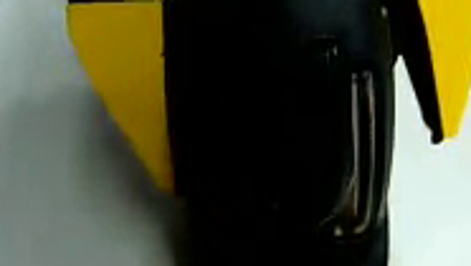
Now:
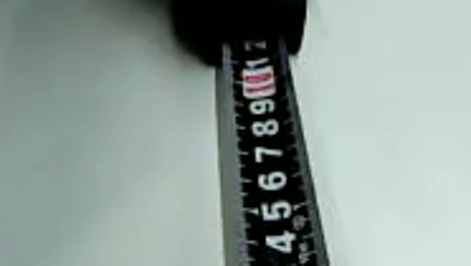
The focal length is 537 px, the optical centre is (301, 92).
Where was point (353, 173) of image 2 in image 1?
out of view
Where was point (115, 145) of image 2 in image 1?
out of view
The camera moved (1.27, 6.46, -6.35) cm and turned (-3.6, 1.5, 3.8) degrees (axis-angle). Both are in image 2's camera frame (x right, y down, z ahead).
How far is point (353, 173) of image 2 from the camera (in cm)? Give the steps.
Same point in image 1: out of view, so can't triangulate
Depth ≈ 15.8 cm
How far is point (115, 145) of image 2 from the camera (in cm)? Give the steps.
Same point in image 1: out of view, so can't triangulate
Depth ≈ 16.9 cm
